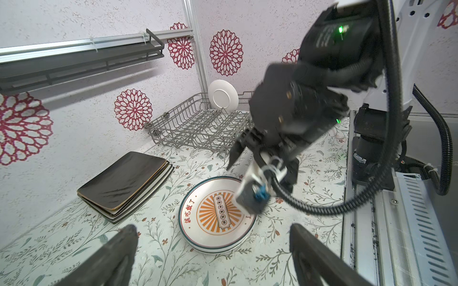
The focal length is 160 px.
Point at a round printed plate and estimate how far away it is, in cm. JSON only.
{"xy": [215, 225], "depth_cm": 34.8}
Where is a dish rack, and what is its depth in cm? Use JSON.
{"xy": [193, 125], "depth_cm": 84.0}
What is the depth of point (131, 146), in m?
0.728
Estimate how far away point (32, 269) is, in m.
0.368
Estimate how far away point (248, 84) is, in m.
0.867
